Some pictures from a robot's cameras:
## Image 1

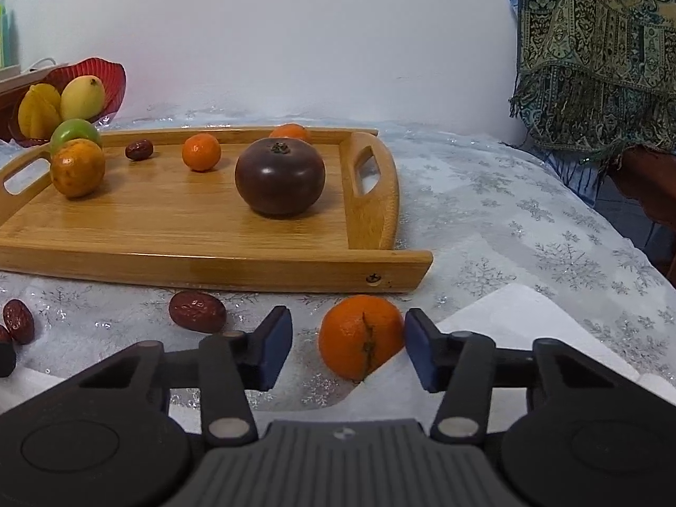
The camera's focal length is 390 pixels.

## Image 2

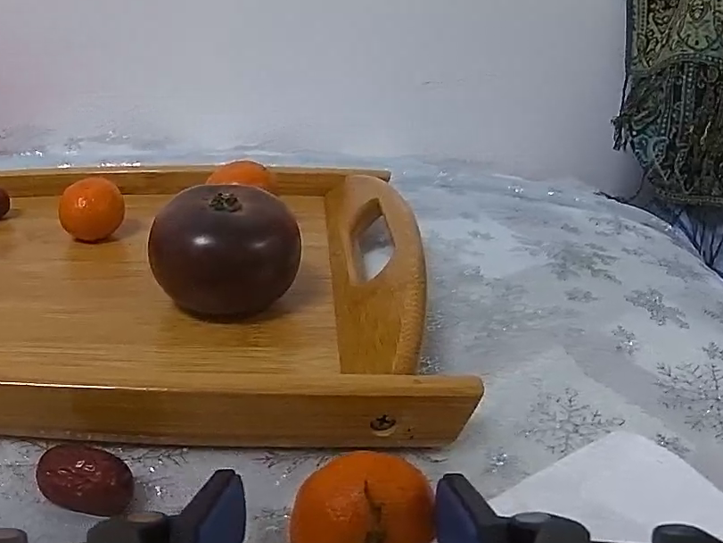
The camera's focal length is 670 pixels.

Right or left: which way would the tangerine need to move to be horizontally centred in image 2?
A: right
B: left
A
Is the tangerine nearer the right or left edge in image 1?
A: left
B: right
A
